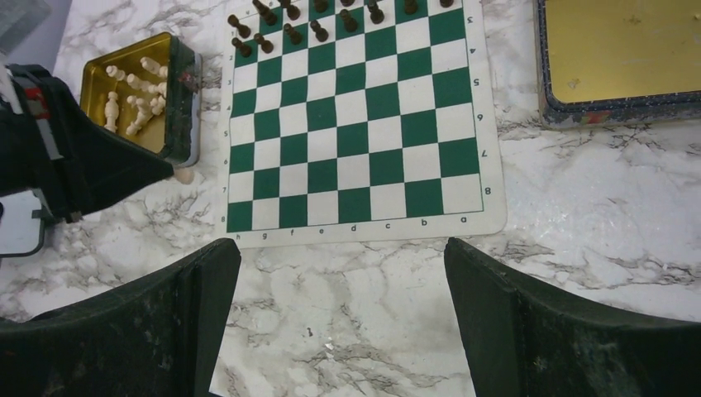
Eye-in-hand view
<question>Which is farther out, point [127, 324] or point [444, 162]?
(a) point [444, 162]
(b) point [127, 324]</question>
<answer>a</answer>
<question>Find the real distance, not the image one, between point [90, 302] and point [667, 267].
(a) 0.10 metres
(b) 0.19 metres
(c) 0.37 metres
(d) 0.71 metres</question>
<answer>c</answer>
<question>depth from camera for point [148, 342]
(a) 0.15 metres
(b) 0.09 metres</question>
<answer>b</answer>
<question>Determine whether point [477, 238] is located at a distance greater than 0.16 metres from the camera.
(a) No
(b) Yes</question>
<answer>b</answer>
